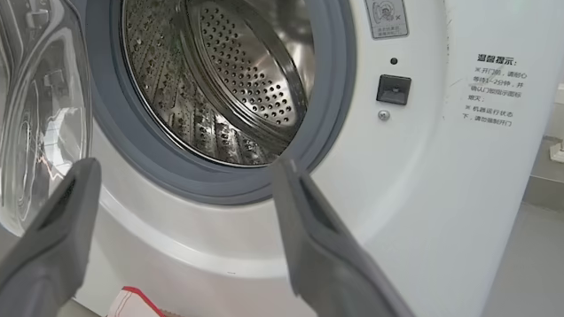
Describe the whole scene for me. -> A white front-loading washing machine stands with its clear door swung open to the left, showing a shiny perforated metal drum inside a grey rubber seal. Two grey gripper fingers reach in from the bottom of the view, and a bit of white and red material shows at the lower edge. Chinese text is printed on the right side of the machine's front.
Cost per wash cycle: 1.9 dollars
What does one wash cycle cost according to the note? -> One wash cycle costs 1.9 dollars.
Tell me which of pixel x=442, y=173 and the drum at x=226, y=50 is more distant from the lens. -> drum at x=226, y=50
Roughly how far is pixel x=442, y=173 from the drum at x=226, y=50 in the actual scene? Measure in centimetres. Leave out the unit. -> 48.5
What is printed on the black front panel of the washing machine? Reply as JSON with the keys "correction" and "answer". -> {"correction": "The front panel is white, not black.", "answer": "Lines of Chinese text in dark lettering"}
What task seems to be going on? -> Probably loading or unloading laundry
